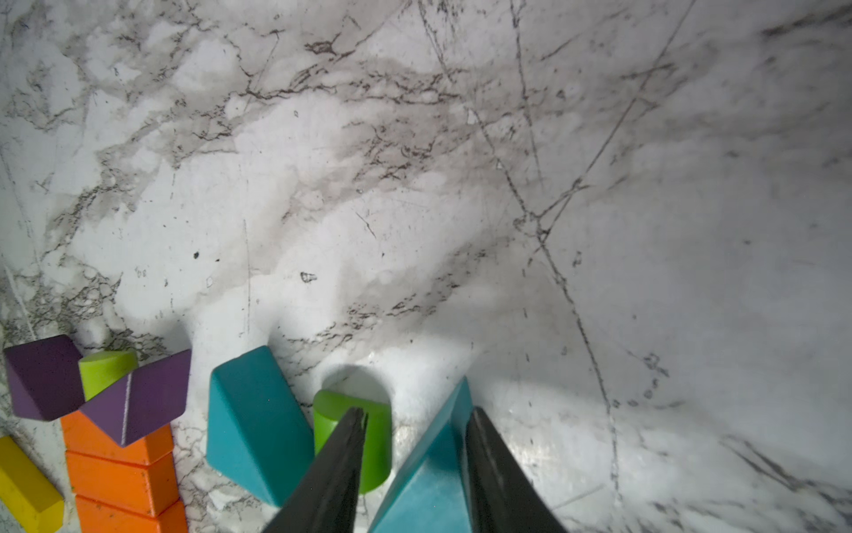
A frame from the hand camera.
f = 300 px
Which way is the teal triangle at column 258, row 430 from the fingertips, left or right, and how far?
A: left: 3 in B: right: 3 in
A
How deep is the green stub at column 104, row 367 relative to the fingertips, in the gripper's pointing direction?
3 in
State the distance between the gripper fingertips and the orange block at column 134, row 487.
A: 4 in B: 8 in C: 6 in D: 11 in
B
From the wrist camera, does the green stub at column 104, row 367 show up left or right of the gripper?
A: right B: left
B
